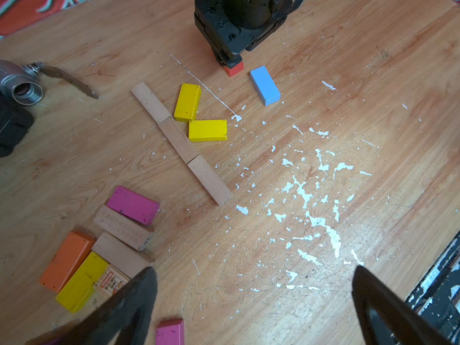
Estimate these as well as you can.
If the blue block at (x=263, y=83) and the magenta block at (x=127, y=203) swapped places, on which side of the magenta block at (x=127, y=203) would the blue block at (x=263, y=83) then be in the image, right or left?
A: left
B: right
A
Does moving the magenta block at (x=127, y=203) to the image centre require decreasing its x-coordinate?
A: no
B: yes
A
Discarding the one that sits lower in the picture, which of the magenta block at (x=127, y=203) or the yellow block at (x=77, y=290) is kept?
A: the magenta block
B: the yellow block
A
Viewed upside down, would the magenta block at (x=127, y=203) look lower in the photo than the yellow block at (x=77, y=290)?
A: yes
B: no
A
